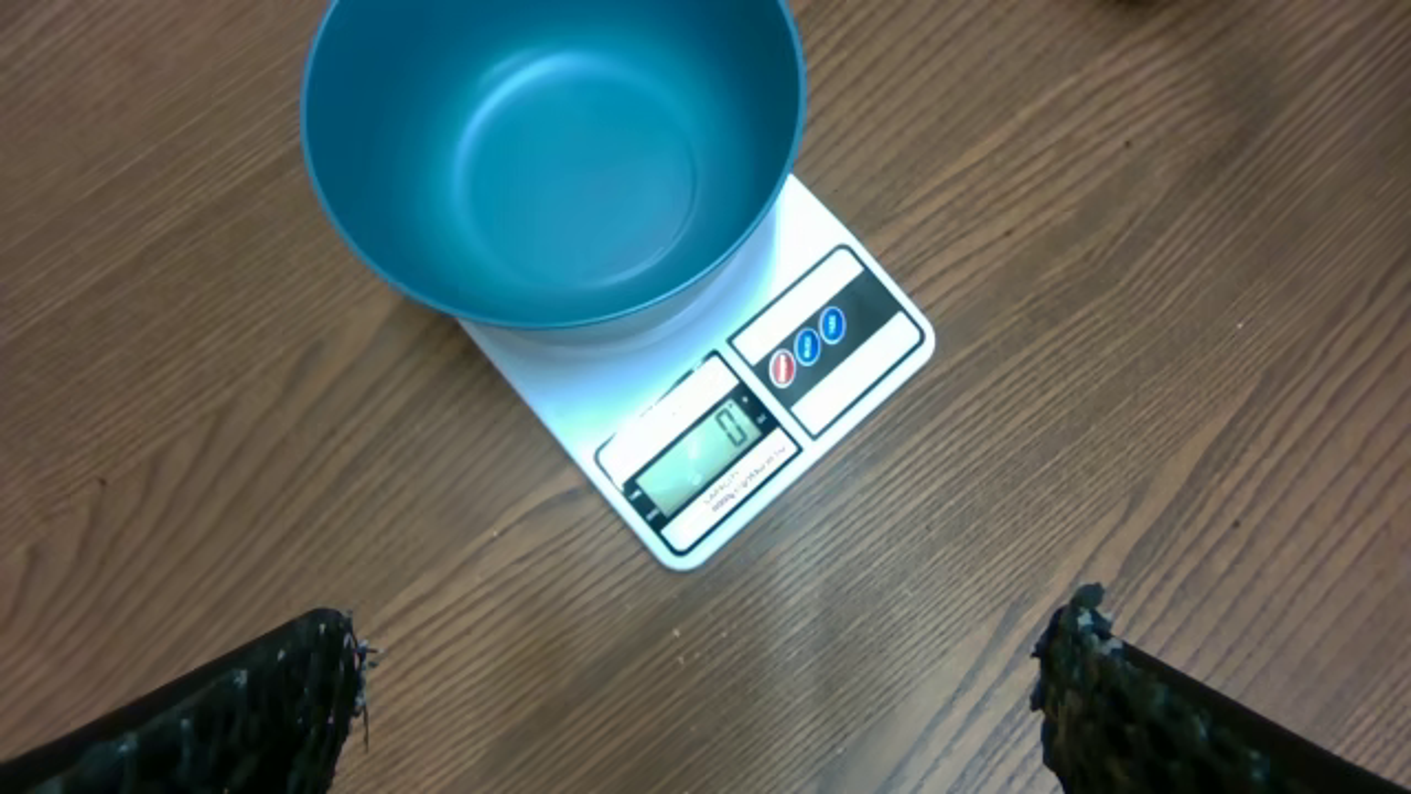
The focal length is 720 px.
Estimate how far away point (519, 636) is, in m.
0.298
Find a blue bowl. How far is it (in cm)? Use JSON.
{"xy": [552, 140], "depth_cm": 30.0}
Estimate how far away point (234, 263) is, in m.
0.334
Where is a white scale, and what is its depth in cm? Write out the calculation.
Pixel: (693, 406)
Edges: (571, 454), (841, 224)
Span in pixels = sqrt((841 - 571)^2 + (454 - 224)^2) = 355 px
Real span ≈ 15.1 cm
Depth = focal length * real span / span in pixels = 720 * 15.1 / 355 = 30.6 cm
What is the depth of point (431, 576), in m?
0.304
